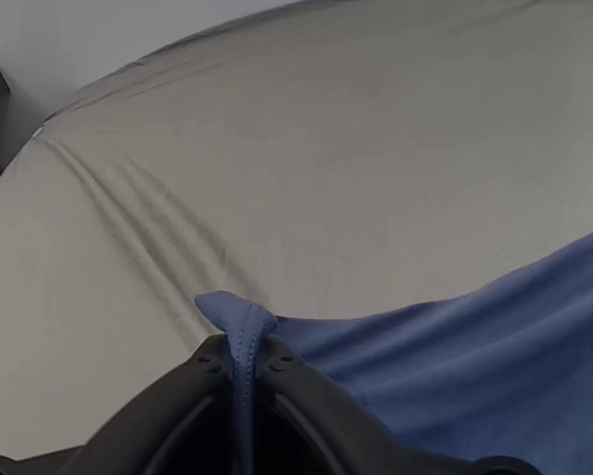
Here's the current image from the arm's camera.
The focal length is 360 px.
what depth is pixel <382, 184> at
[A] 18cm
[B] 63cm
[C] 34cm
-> C
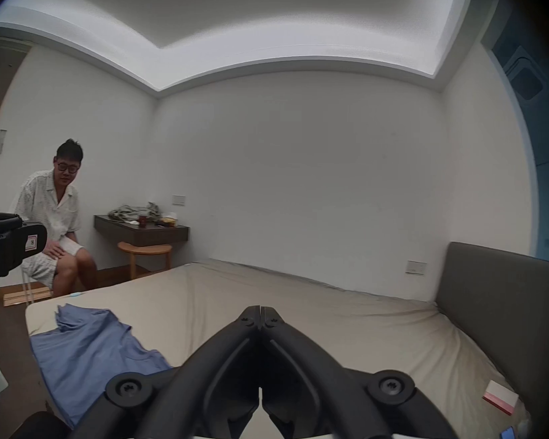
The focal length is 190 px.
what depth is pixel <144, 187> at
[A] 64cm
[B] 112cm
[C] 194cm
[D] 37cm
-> C
